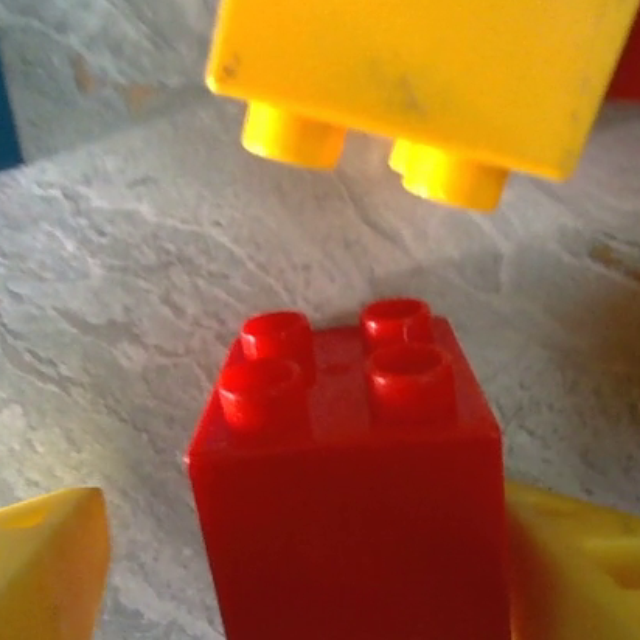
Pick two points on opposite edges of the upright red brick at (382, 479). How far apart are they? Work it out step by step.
Actual size ≈ 3.2 cm
Endpoints: (191, 487), (503, 474)
Size in the image = √((503 - 191)² + (487 - 474)²) = 312 px
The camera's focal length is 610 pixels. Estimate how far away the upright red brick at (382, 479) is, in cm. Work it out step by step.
Distance = focal length × actual size / size in the image = 610 × 3.2 / 312 = 6.3 cm
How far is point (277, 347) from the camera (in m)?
0.077
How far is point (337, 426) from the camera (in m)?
0.064
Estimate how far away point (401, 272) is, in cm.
8.6
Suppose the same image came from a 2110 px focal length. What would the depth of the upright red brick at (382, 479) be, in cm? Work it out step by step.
Distance = focal length × actual size / size in the image = 2110 × 3.2 / 312 = 21.6 cm
